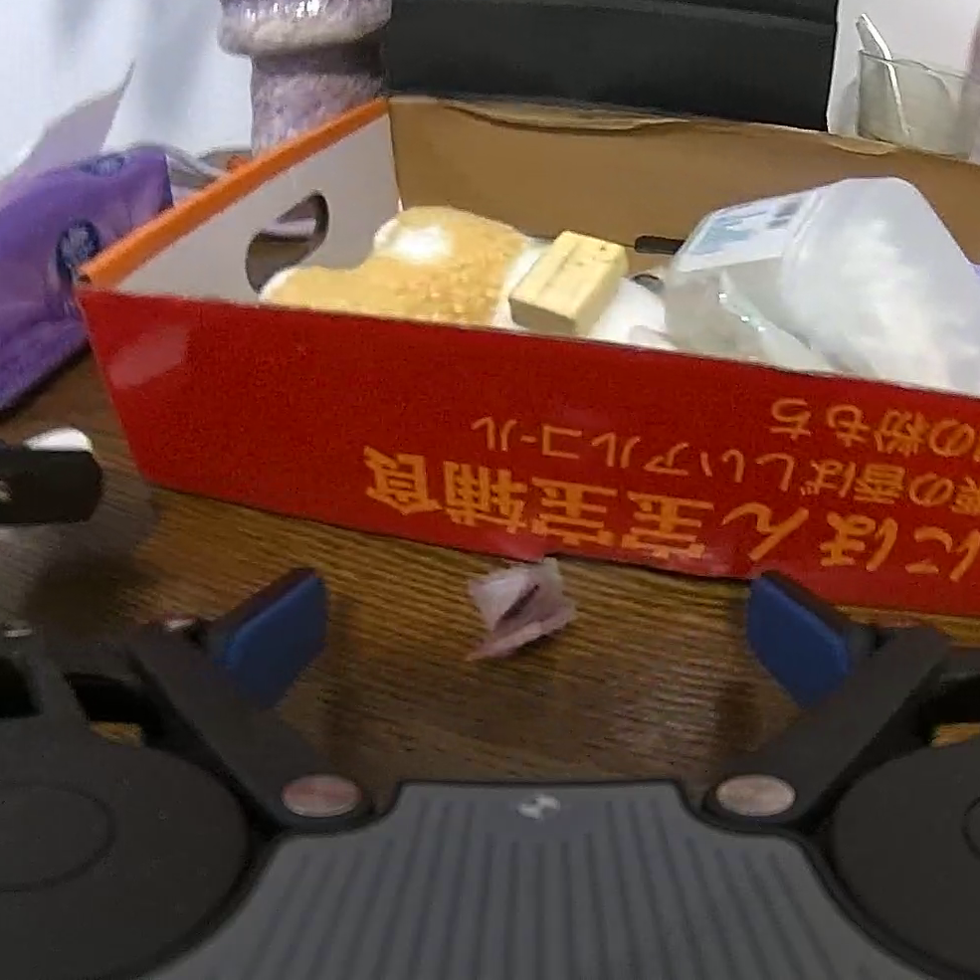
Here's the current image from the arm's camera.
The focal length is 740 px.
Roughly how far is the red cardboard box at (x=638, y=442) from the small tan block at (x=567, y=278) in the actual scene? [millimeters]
approx 65 millimeters
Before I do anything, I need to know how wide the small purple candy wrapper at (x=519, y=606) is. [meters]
Somewhere near 0.024 meters.
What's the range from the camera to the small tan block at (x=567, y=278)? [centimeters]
Roughly 20.7 centimeters from the viewpoint.
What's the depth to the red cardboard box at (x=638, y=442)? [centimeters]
16.0 centimeters from the camera.
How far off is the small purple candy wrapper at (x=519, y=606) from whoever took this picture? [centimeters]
Close to 18.0 centimeters.
